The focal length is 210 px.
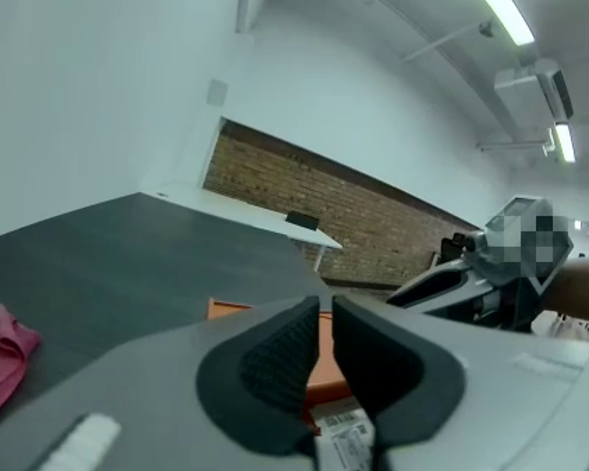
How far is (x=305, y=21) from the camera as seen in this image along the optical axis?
53.97 inches

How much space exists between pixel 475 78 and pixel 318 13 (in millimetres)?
2080

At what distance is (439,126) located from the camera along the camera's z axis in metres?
2.079

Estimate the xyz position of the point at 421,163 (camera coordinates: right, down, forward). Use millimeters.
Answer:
(1522, -829, 2158)

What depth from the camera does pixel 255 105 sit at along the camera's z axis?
155.8 cm

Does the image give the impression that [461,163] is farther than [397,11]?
Yes

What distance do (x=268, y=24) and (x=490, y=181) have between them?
13.438 ft

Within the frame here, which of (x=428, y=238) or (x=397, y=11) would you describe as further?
(x=428, y=238)

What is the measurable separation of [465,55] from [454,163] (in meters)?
1.446

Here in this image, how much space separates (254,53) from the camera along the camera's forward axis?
1.397 metres

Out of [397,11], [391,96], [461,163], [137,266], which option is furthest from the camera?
[461,163]

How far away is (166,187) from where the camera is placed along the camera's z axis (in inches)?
46.91

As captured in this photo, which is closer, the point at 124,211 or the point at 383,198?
the point at 124,211

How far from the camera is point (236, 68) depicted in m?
1.338

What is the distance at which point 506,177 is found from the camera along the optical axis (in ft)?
9.336

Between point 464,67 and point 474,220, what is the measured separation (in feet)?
7.861

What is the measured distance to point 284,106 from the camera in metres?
1.617

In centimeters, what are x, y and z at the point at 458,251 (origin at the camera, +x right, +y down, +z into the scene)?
(180.2, 24.8, 196.6)

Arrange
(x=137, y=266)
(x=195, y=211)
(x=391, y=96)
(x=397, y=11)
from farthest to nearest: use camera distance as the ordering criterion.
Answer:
(x=391, y=96)
(x=397, y=11)
(x=195, y=211)
(x=137, y=266)

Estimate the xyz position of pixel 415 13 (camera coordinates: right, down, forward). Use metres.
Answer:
(1.135, -2.121, 1.138)

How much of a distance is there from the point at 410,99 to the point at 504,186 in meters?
3.051

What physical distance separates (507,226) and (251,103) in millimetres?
1867

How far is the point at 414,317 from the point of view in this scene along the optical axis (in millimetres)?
78
